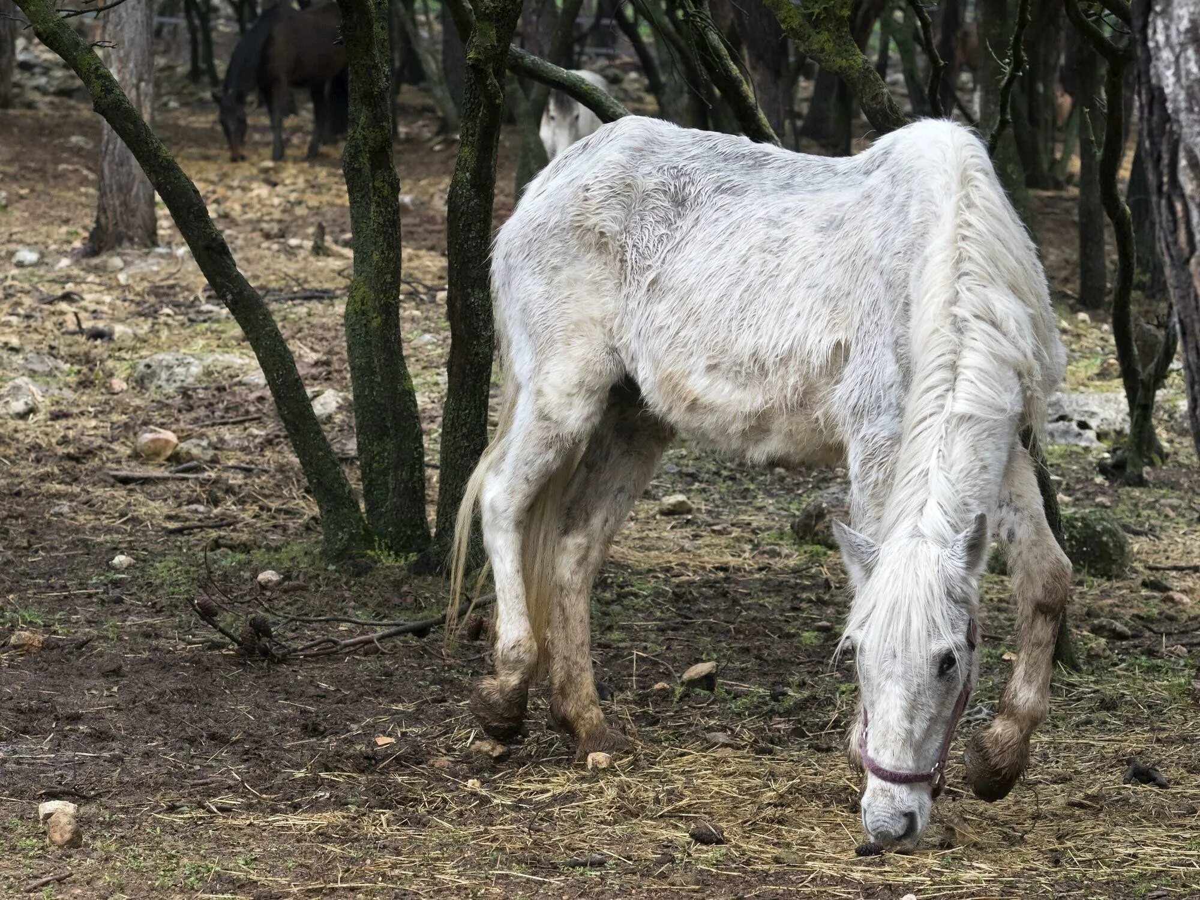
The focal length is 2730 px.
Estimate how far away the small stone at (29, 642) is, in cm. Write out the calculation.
Opposite edges: (9, 638), (43, 642)
Real size ≈ 12.4 cm
Size in pixels = √((43 − 9)² + (642 − 638)²) = 34 px
Distance = focal length × real size / size in pixels = 2730 × 12.4 / 34 = 995.6 cm
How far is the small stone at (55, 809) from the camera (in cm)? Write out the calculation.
Opposite edges: (38, 812), (77, 805)
Real size ≈ 9.9 cm
Size in pixels = √((77 − 38)² + (812 − 805)²) = 40 px
Distance = focal length × real size / size in pixels = 2730 × 9.9 / 40 = 675.7 cm
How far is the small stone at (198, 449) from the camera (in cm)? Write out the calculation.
Opposite edges: (172, 456), (218, 457)
Real size ≈ 24.3 cm
Size in pixels = √((218 − 172)² + (457 − 456)²) = 46 px
Distance = focal length × real size / size in pixels = 2730 × 24.3 / 46 = 1442.2 cm
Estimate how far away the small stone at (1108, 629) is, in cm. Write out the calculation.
Opposite edges: (1090, 624), (1132, 634)
Real size ≈ 17.3 cm
Size in pixels = √((1132 − 1090)² + (634 − 624)²) = 43 px
Distance = focal length × real size / size in pixels = 2730 × 17.3 / 43 = 1098.3 cm
